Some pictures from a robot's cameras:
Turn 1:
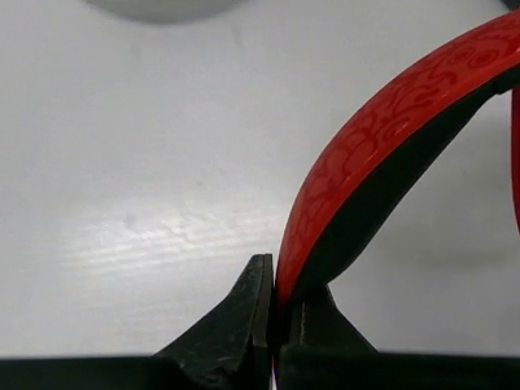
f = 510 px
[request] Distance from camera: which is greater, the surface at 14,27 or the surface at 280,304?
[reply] The surface at 14,27 is the more distant one.
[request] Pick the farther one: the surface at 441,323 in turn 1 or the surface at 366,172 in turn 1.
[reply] The surface at 441,323 in turn 1.
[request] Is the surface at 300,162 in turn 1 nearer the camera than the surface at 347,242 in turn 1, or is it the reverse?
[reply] It's the surface at 347,242 in turn 1.
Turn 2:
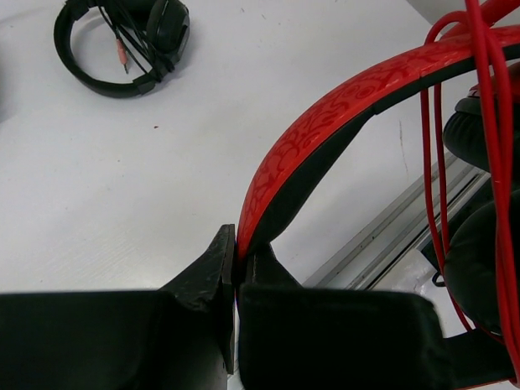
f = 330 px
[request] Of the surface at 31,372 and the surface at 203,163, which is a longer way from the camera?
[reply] The surface at 203,163 is more distant.
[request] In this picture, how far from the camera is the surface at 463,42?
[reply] Looks like 9.6 cm.
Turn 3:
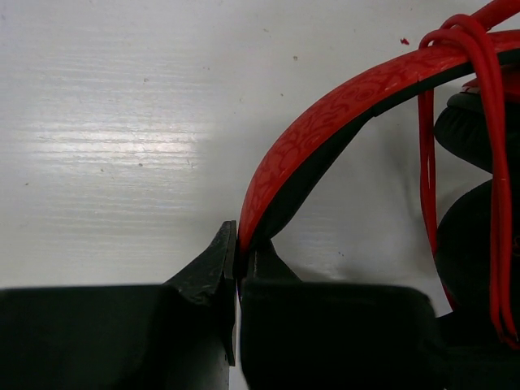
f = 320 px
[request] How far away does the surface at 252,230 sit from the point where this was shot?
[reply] Close to 11.4 cm.
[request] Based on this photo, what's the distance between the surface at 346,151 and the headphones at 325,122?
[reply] That's roughly 10.3 cm.
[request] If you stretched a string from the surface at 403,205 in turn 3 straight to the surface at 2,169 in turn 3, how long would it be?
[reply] Around 24.3 cm, point to point.
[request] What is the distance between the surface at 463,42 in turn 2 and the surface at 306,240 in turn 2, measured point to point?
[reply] About 36.6 cm apart.
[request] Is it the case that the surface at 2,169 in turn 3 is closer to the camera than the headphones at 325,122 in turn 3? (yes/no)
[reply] no
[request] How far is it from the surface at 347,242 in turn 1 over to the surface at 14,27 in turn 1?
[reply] I get 30.4 cm.
